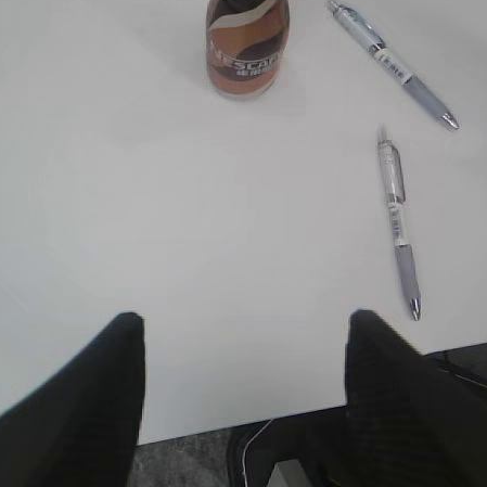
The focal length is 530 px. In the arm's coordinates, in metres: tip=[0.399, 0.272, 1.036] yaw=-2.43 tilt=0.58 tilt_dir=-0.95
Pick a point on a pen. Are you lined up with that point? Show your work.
Pen: at (358, 26)
Going straight down, the gripper lands at: (218, 331)
Gap right in the picture ≈ 0.110 m
Gap up in the picture ≈ 0.246 m
Picture right, in the arm's axes = (cos(yaw), sin(yaw)) = (cos(-2.43), sin(-2.43)) = (-0.757, -0.653)
Picture up, in the arm's axes = (-sin(yaw), cos(yaw)) = (0.653, -0.757)
Move = gap right × picture right + gap up × picture up = 0.110 × (-0.757, -0.653) + 0.246 × (0.653, -0.757) = (0.077, -0.258) m
New position = tip + move = (0.399, 0.272) + (0.077, -0.258) = (0.476, 0.014) m
Length of the move = √(0.077² + (-0.258)²) = 0.269 m
Lined up (within 0.02 m)? 0.269 ≥ 0.02, so no
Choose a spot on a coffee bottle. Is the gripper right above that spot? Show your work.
Coffee bottle: at (247, 9)
Going straight down, the gripper lands at: (218, 331)
Gap right in the picture ≈ 0.011 m
Gap up in the picture ≈ 0.189 m
Picture right, in the arm's axes = (cos(yaw), sin(yaw)) = (cos(-2.43), sin(-2.43)) = (-0.757, -0.653)
Picture up, in the arm's axes = (-sin(yaw), cos(yaw)) = (0.653, -0.757)
Move = gap right × picture right + gap up × picture up = 0.011 × (-0.757, -0.653) + 0.189 × (0.653, -0.757) = (0.115, -0.150) m
New position = tip + move = (0.399, 0.272) + (0.115, -0.150) = (0.514, 0.122) m
Length of the move = √(0.115² + (-0.150)²) = 0.189 m
Lined up (within 0.02 m)? 0.189 ≥ 0.02, so no
